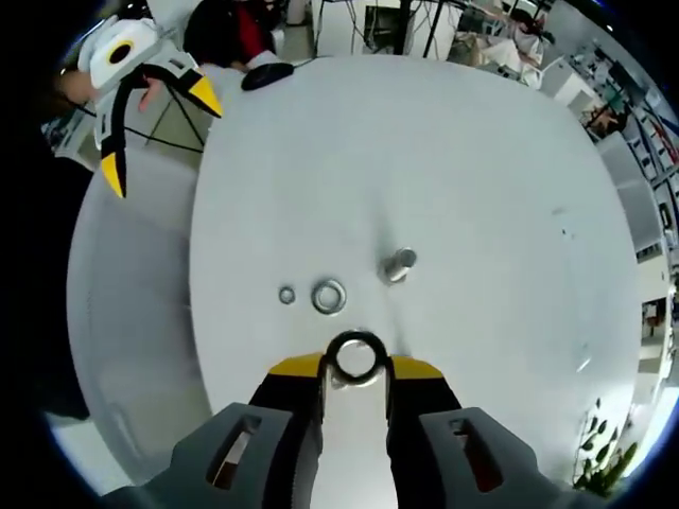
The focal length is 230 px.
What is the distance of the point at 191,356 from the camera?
0.701 feet

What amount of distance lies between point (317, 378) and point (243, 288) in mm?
184

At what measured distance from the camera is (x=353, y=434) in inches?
7.59

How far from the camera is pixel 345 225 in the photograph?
0.815ft

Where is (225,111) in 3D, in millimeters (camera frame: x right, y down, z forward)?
(-225, -271, 304)

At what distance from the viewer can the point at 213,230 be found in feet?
0.814

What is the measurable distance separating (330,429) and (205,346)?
0.567ft

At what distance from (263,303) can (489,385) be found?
285 millimetres

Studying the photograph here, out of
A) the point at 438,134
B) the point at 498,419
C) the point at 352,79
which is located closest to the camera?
the point at 498,419

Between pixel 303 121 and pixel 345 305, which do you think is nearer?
pixel 345 305

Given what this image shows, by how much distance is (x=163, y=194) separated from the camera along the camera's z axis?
0.749 ft

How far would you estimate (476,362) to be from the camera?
210mm

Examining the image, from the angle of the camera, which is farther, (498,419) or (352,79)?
(352,79)

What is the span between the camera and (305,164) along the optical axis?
0.268 meters

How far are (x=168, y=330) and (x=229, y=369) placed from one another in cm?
10.2

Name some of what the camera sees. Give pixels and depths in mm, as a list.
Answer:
- large washer (355, 357): 215 mm

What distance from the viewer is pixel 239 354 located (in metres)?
0.214

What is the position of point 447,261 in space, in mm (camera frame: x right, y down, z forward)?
(113, 3, 239)
